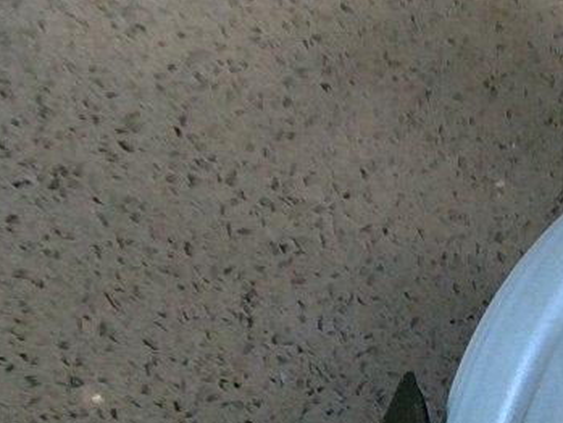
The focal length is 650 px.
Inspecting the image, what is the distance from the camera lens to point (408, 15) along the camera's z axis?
0.539 feet

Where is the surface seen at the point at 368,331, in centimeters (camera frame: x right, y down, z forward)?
(1.9, 2.7, 14.2)

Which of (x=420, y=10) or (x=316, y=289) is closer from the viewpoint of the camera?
(x=316, y=289)

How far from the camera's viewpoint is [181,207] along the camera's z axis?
13.8 cm

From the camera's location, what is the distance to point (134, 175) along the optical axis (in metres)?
0.138

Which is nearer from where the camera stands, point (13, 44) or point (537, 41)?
point (13, 44)

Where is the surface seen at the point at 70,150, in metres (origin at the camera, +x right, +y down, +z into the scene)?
(-0.041, -0.012, 0.136)

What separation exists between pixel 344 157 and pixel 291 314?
0.127 ft

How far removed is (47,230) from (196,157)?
0.033 metres

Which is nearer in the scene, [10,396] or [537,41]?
[10,396]

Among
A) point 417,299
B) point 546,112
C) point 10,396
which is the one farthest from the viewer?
point 546,112

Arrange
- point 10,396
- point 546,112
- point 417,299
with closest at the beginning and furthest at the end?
point 10,396, point 417,299, point 546,112

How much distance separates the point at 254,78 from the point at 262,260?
1.63 inches

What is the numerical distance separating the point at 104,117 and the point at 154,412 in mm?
60

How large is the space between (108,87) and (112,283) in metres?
0.040

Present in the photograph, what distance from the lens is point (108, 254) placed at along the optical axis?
133 mm

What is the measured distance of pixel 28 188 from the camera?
0.433 feet

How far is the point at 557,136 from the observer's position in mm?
167

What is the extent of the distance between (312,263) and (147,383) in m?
0.042

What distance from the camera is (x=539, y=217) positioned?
0.160m

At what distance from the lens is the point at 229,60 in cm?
14.9

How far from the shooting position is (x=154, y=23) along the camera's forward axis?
0.147 m

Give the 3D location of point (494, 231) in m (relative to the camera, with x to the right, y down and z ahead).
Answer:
(0.053, 0.005, 0.155)
